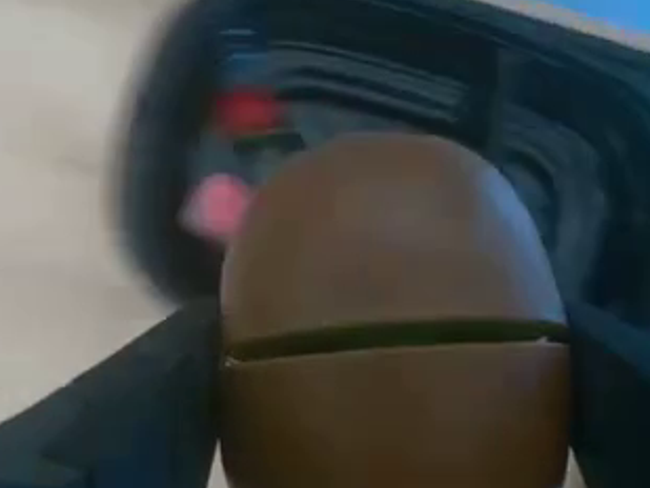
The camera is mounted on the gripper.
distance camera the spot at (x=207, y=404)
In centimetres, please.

9.0 cm

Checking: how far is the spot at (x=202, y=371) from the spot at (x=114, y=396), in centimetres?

1.7 cm

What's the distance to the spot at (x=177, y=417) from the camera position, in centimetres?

8.0 cm

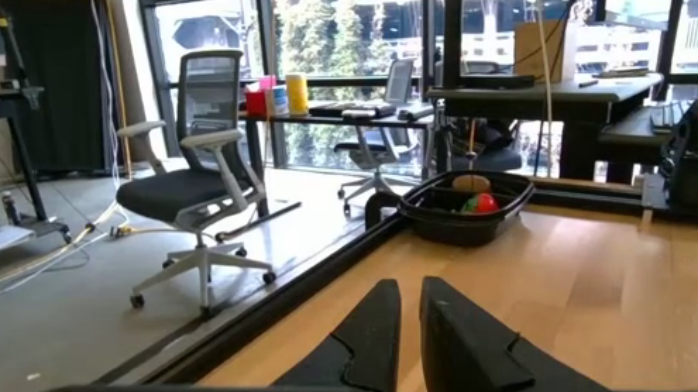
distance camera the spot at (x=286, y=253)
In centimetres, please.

243.0 cm

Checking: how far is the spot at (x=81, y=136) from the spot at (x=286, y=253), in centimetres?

242.6 cm

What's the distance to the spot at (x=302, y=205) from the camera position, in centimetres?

323.1 cm

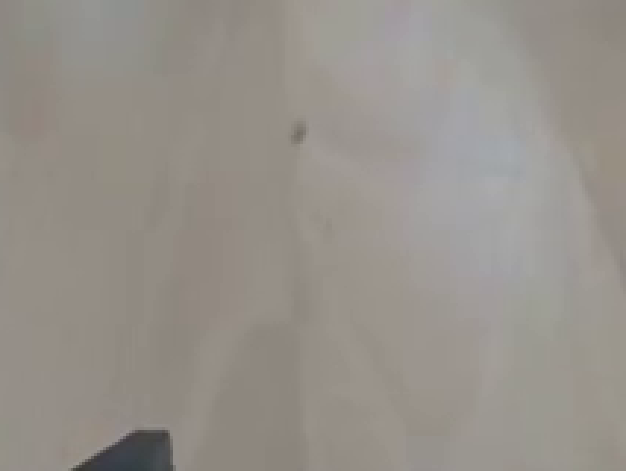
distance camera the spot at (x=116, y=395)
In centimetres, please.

12.8 cm

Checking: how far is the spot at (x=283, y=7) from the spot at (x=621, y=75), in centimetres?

7.3 cm

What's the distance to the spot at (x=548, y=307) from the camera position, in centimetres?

13.4 cm

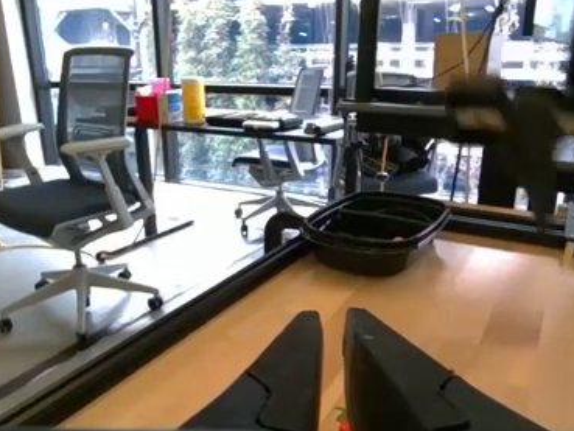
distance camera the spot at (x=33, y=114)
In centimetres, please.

382.3 cm

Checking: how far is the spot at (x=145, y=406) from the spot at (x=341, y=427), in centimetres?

14.0 cm

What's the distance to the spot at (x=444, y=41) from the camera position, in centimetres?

118.4 cm

